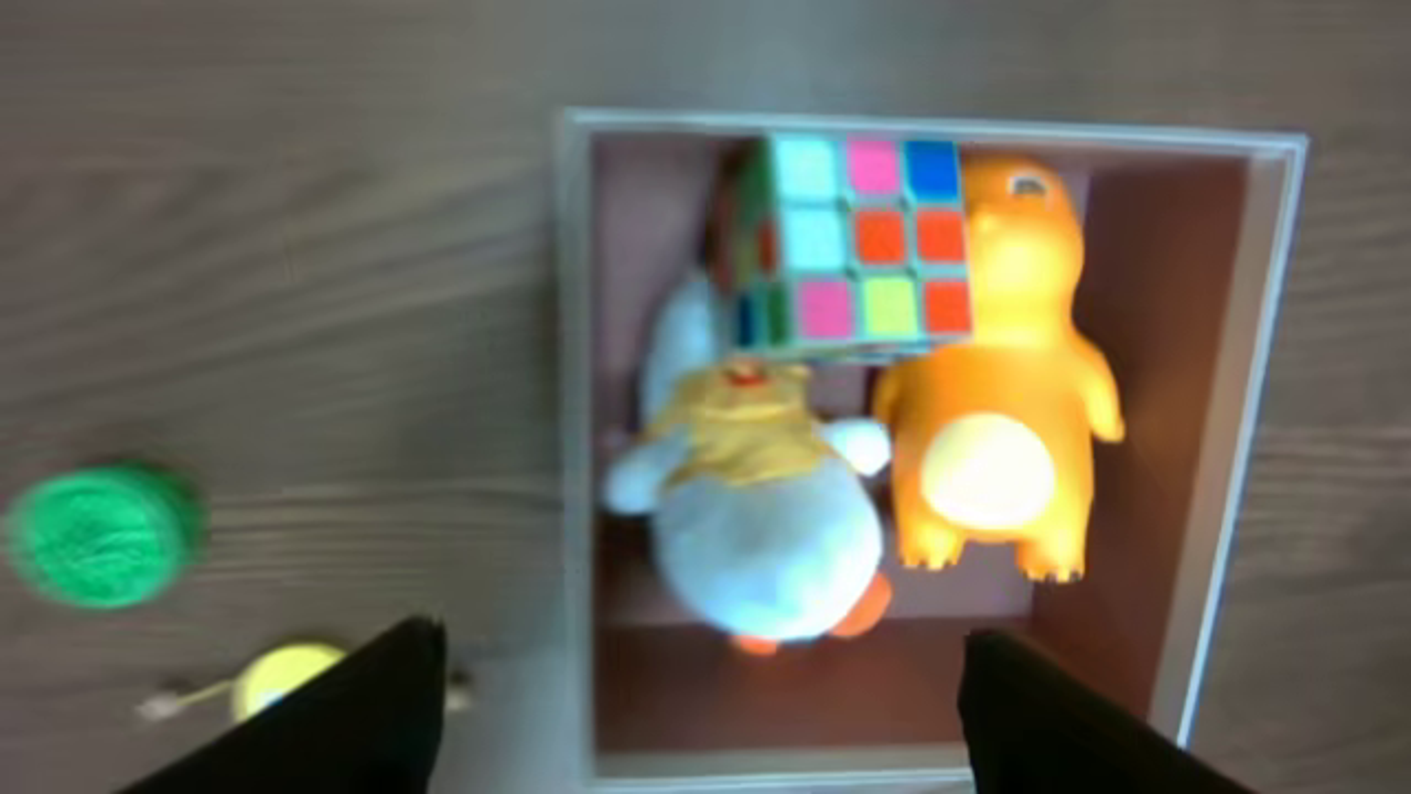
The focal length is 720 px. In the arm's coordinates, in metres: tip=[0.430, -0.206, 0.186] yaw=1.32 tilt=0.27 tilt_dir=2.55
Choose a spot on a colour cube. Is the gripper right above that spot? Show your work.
Colour cube: pixel (841, 219)
Spot straight below the gripper: (664, 408)
Gap right in the picture ≈ 0.047 m
Gap up in the picture ≈ 0.062 m
Picture right, in the arm's axes = (cos(yaw), sin(yaw)) = (cos(1.32), sin(1.32)) = (0.248, 0.969)
Picture up, in the arm's axes = (-sin(yaw), cos(yaw)) = (-0.969, 0.248)
Move = gap right · picture right + gap up · picture up = 0.047 · (0.248, 0.969) + 0.062 · (-0.969, 0.248) = (-0.048, 0.061) m
New position = tip + move = (0.430, -0.206) + (-0.048, 0.061) = (0.382, -0.145) m
Distance to move = √((-0.048)² + 0.061²) = 0.078 m
Lined up (within 0.02 m)? 0.078 ≥ 0.02, so no
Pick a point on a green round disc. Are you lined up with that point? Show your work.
Green round disc: pixel (104, 519)
Spot straight below the gripper: (664, 408)
Gap right in the picture ≈ -0.198 m
Gap up in the picture ≈ -0.044 m
Picture right, in the arm's axes = (cos(yaw), sin(yaw)) = (cos(1.32), sin(1.32)) = (0.248, 0.969)
Picture up, in the arm's axes = (-sin(yaw), cos(yaw)) = (-0.969, 0.248)
Move = gap right · picture right + gap up · picture up = -0.198 · (0.248, 0.969) + (-0.044) · (-0.969, 0.248) = (-0.006, -0.203) m
New position = tip + move = (0.430, -0.206) + (-0.006, -0.203) = (0.424, -0.409) m
Distance to move = √((-0.006)² + (-0.203)²) = 0.203 m
Lined up (within 0.02 m)? 0.203 ≥ 0.02, so no
